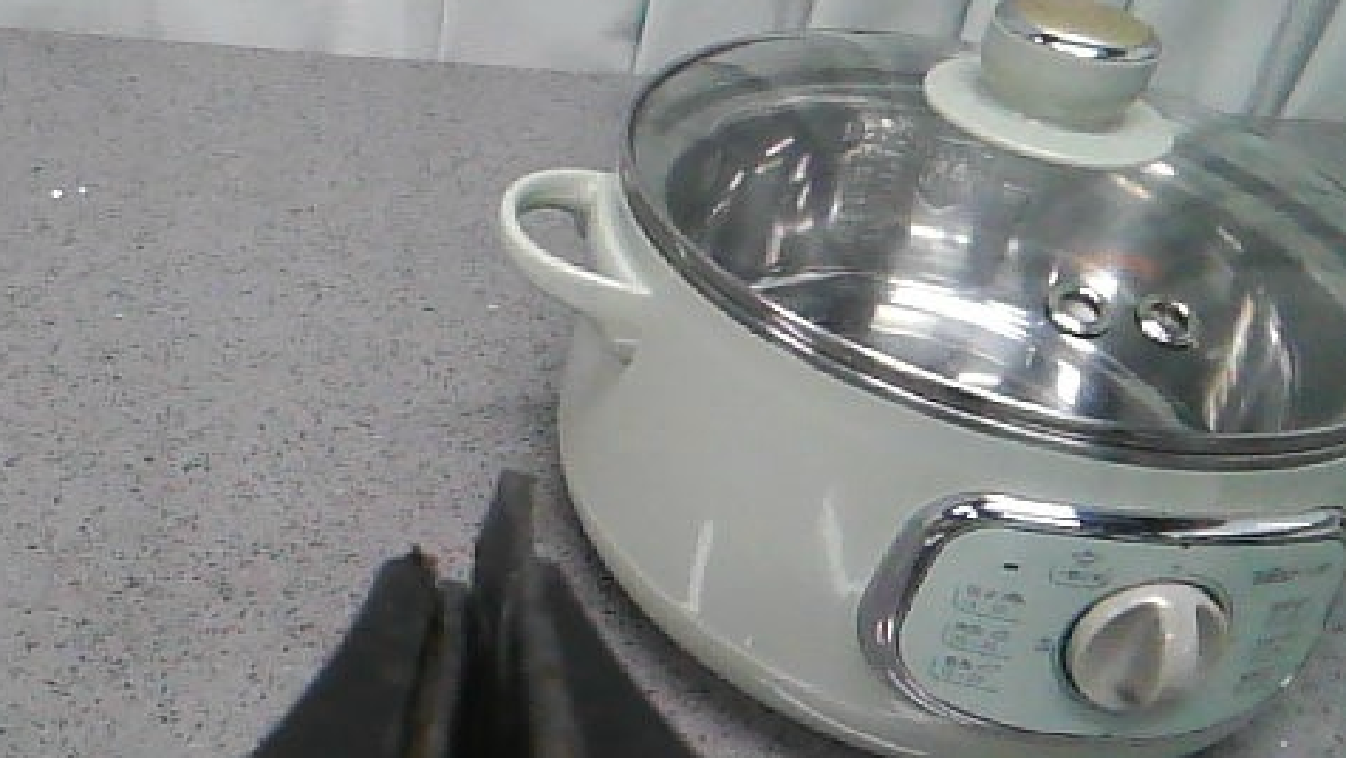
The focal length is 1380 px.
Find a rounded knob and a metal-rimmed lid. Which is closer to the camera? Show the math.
Rounded knob: pixel (1146, 646), depth ≈ 33.9 cm
Metal-rimmed lid: pixel (1177, 309), depth ≈ 45.6 cm
Compare the depths: 33.9 < 45.6
Closer: rounded knob
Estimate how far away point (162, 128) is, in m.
0.694
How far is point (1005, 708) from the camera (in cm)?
35.5
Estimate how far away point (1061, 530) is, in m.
0.331
